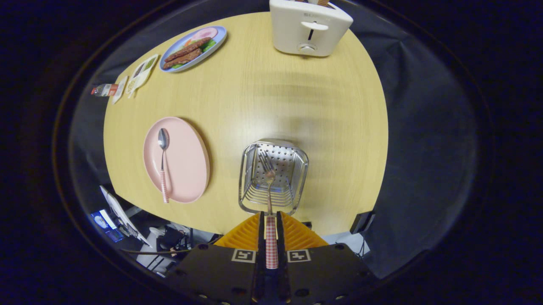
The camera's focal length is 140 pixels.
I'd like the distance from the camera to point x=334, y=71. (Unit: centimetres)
The camera is 22.0 centimetres from point x=334, y=71.
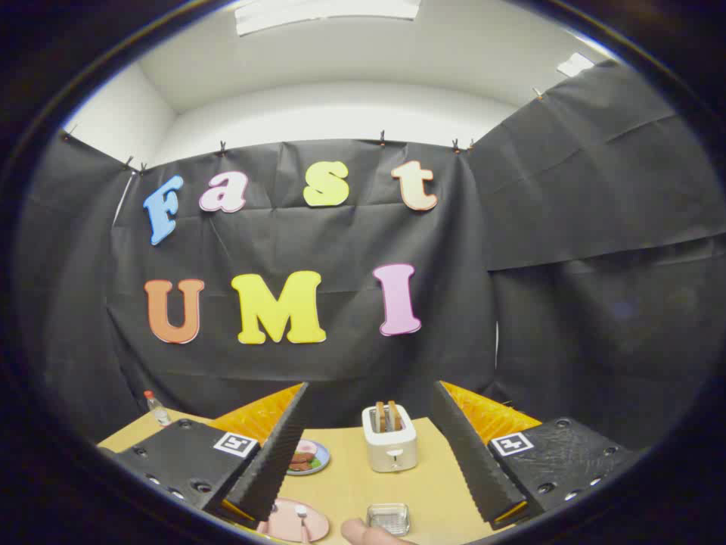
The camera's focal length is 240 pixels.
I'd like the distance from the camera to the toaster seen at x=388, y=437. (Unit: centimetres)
The camera is 44.8 centimetres from the toaster seen at x=388, y=437.
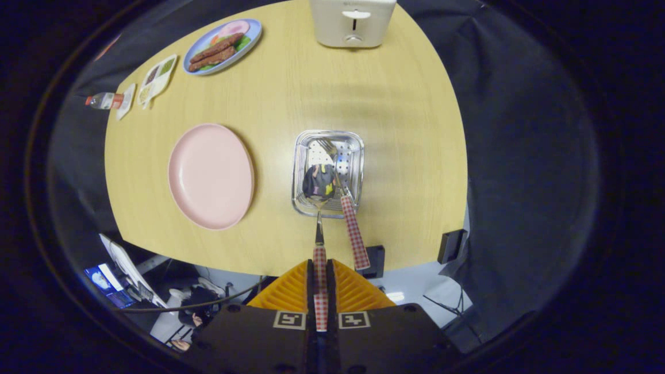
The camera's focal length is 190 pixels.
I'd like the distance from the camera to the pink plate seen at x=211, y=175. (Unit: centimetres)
The camera is 29.7 centimetres from the pink plate seen at x=211, y=175.
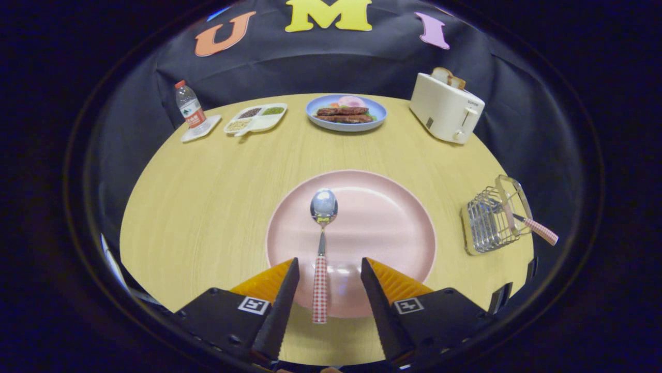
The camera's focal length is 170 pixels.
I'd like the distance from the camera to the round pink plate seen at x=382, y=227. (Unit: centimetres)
The camera is 20.3 centimetres from the round pink plate seen at x=382, y=227.
